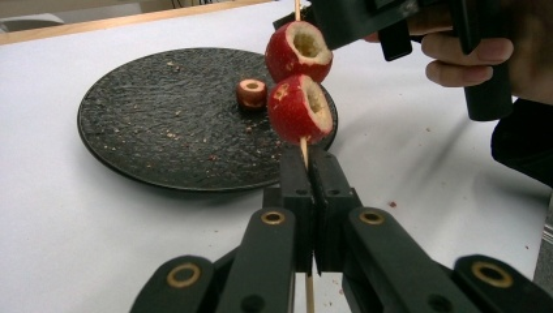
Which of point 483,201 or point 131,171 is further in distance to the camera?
point 483,201

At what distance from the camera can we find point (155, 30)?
0.39 m

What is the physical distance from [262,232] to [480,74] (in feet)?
0.65

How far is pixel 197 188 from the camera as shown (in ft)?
0.57

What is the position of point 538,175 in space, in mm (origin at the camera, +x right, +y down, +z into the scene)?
(199, 14, 214)

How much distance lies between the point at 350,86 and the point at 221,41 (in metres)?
0.19

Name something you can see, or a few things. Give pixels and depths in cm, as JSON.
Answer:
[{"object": "thin wooden skewer", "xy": [303, 153], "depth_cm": 11.2}, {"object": "round black textured plate", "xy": [170, 123], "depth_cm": 23.1}]

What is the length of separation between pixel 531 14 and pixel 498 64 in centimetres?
3.1

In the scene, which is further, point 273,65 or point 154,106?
point 154,106

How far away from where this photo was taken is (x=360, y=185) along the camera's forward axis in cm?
22.1

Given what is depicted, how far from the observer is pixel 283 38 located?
127 mm

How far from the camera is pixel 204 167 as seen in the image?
197 millimetres

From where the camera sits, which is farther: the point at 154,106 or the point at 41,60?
the point at 41,60

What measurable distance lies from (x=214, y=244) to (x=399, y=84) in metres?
0.30

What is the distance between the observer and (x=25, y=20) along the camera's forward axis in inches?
48.18

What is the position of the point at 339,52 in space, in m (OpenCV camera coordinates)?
(0.091, -0.151, 0.411)

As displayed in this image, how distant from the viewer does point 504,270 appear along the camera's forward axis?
0.06m

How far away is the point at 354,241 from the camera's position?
68 mm
